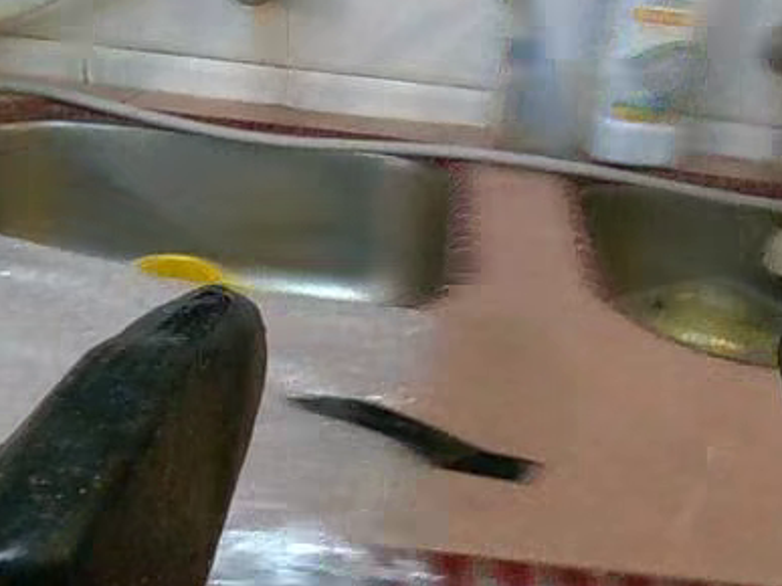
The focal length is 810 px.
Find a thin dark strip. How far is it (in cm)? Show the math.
Position in the image: (409, 433)
Edge pixels: (304, 394), (527, 480)
Size in the image = √((527 − 304)² + (480 − 394)²) = 239 px
Real size ≈ 8.9 cm
Distance from the camera = focal length × real size ÷ size in the image = 810 × 8.9 ÷ 239 = 30.2 cm
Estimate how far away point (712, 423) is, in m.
0.34
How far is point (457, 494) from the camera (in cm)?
28.5
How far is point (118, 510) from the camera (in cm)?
6.1
